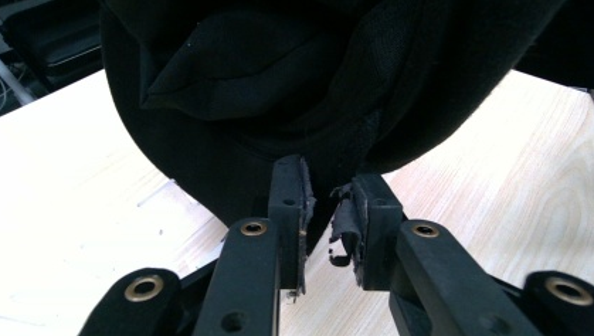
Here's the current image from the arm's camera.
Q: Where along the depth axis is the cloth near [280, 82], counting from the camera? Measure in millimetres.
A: about 128 mm
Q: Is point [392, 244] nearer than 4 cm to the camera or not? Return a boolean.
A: false
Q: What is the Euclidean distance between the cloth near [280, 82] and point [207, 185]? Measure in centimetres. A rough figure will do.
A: about 10 cm
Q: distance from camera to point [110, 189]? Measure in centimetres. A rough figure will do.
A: about 30 cm
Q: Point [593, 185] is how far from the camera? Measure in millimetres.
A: about 288 mm
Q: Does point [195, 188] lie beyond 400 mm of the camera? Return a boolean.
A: false
